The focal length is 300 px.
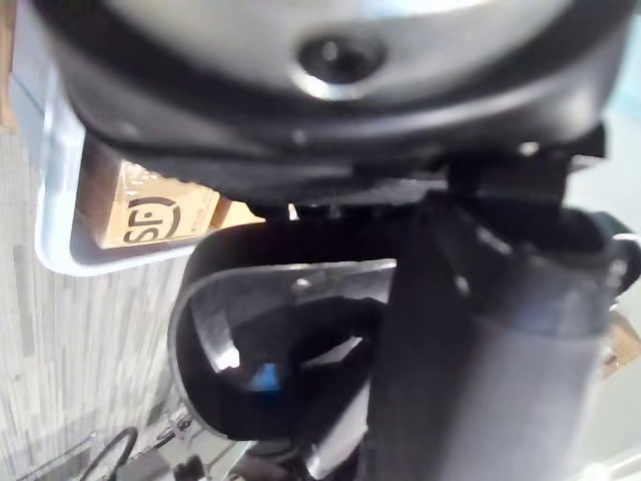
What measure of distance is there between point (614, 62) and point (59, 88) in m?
0.37

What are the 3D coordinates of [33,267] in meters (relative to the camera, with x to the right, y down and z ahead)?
(-0.959, 0.032, 0.939)

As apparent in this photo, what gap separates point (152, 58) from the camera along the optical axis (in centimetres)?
4.8

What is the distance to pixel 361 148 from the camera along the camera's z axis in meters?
0.06

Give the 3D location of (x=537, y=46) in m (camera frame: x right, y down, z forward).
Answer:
(0.026, -0.027, 0.038)

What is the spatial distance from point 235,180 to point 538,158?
61 millimetres

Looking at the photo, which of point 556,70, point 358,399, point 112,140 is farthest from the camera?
point 358,399

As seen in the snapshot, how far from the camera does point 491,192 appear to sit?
5.0 centimetres

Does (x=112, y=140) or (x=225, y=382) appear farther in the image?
(x=225, y=382)

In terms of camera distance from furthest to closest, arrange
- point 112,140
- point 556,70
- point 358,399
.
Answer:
point 358,399 → point 112,140 → point 556,70

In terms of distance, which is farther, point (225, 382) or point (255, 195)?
point (225, 382)

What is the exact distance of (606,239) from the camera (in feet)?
0.14

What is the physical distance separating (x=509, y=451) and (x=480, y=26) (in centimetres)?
6.5

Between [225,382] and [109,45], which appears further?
[225,382]

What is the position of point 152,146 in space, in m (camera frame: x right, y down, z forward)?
(-0.037, -0.022, 0.061)

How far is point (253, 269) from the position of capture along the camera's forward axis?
8.9cm

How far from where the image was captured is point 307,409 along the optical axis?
110 mm

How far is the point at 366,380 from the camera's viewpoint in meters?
0.10

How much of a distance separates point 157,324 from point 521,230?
210.0 cm

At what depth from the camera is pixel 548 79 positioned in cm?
4.0

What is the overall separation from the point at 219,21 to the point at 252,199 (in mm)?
45

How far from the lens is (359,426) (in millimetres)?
103

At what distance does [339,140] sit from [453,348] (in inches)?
1.60
